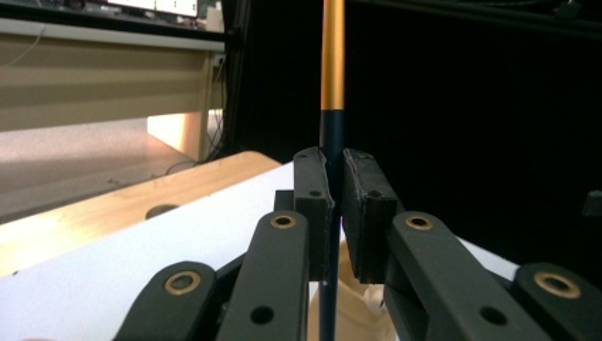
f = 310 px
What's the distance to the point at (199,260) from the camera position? Somewhere near 30.4 cm.
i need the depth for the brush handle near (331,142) 10.3 cm from the camera.
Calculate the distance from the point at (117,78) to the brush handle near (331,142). About 155.2 cm.
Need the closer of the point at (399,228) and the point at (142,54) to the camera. That's the point at (399,228).
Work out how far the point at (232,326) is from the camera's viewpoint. About 4.4 cm from the camera.
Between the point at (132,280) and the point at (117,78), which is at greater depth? My answer is the point at (117,78).
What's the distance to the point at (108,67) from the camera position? Roughly 130.8 cm.
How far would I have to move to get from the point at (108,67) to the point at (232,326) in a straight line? The distance is about 157.2 cm.
